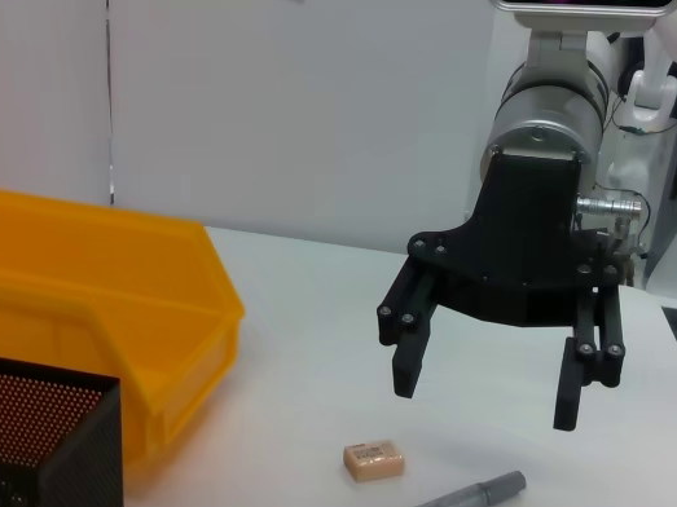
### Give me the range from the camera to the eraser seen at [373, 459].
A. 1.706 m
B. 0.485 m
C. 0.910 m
B. 0.485 m

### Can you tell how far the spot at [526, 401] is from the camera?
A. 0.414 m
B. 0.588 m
B. 0.588 m

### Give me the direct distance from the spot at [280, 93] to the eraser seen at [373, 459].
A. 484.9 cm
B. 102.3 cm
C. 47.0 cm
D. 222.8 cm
C. 47.0 cm

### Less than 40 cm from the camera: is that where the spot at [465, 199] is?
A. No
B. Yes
A. No

